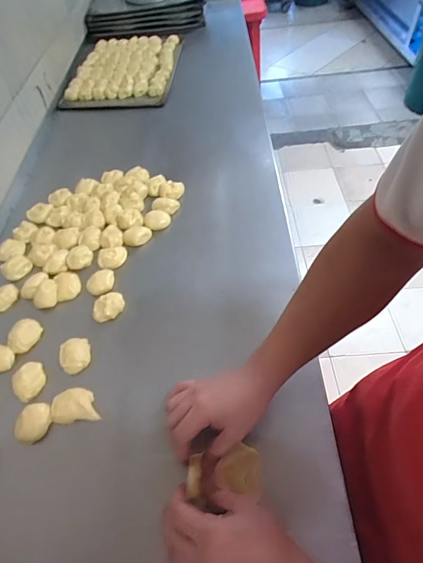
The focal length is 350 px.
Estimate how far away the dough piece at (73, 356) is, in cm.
55.1
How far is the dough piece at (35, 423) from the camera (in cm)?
50.0
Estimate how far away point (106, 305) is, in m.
0.59
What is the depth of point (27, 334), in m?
0.57
